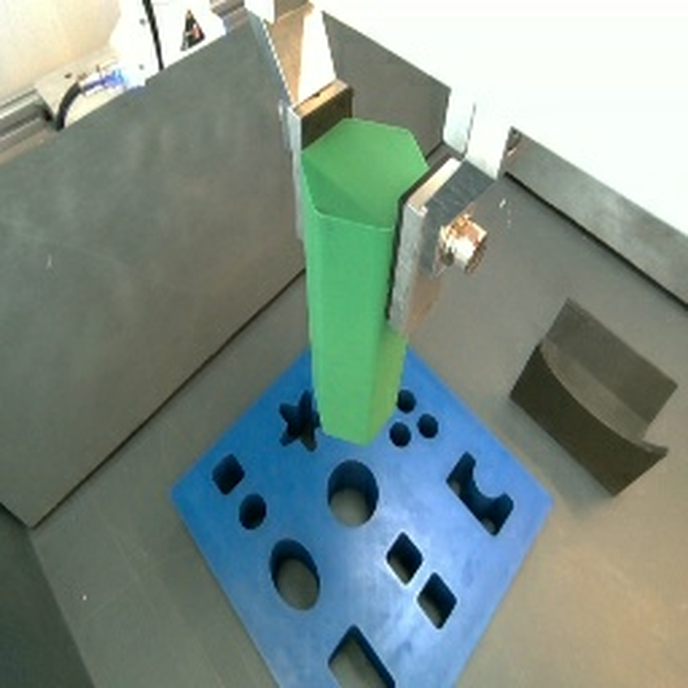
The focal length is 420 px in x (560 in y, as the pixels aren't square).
Operator: Can you tell how far the spot at pixel (81, 159) is from the camera? Use inches. Answer in a sentence.
Robot: Relative to the camera, the spot at pixel (81, 159) sits at a depth of 12.3 inches.
Operator: From where this photo was taken, how far away is the blue block at (350, 538)? Use inches. Answer in a sentence.
Robot: The distance from the camera to the blue block at (350, 538) is 13.3 inches.
Operator: Tell which is farther away: the spot at pixel (33, 391) or the spot at pixel (22, 654). Answer in a sentence.
Robot: Of the spot at pixel (33, 391) and the spot at pixel (22, 654), the camera is farther from the spot at pixel (33, 391).
